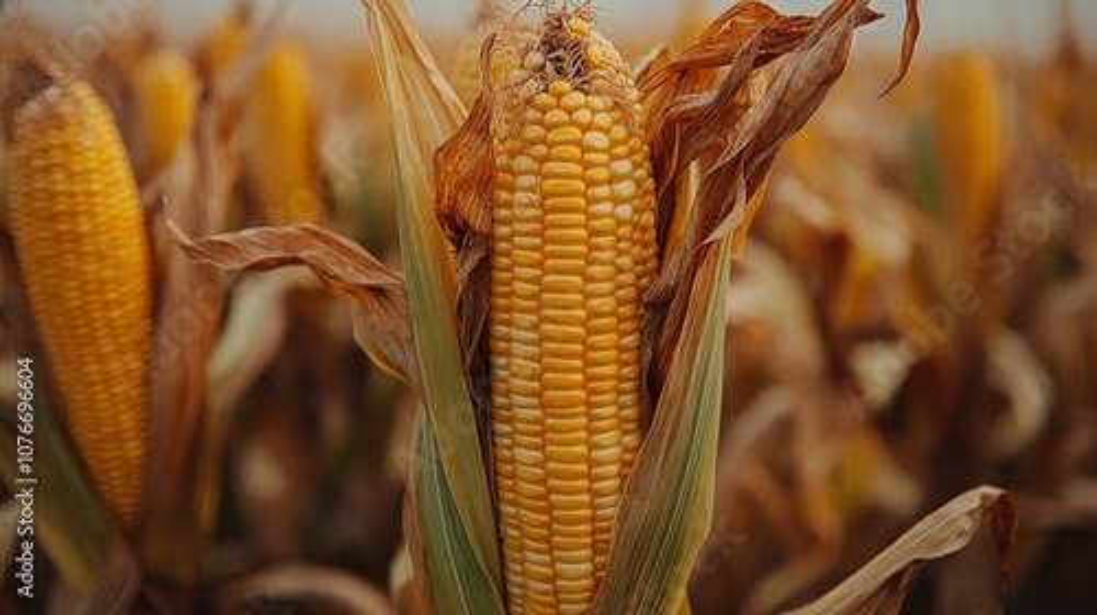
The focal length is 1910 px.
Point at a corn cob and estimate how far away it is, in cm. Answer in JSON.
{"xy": [84, 280], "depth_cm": 73.8}
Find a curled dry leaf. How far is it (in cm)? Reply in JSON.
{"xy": [334, 275], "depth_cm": 65.4}
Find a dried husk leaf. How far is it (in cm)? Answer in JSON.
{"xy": [183, 356], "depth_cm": 77.2}
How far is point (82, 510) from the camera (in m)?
0.760
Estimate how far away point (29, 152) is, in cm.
72.9
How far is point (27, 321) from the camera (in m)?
0.747
